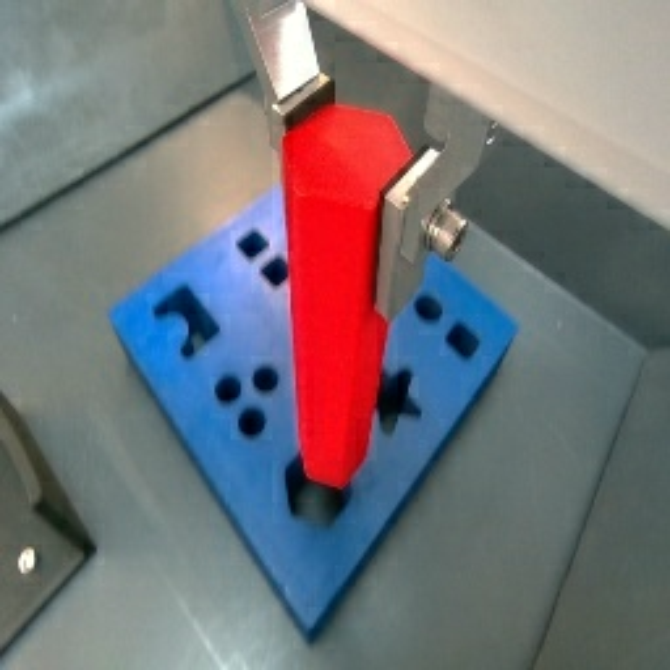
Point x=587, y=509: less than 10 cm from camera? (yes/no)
no
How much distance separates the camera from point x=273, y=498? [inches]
9.9
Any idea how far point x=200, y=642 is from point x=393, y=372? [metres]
0.186
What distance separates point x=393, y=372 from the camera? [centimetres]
30.0
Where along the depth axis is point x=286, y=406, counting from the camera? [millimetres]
283
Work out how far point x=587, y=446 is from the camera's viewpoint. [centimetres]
33.4
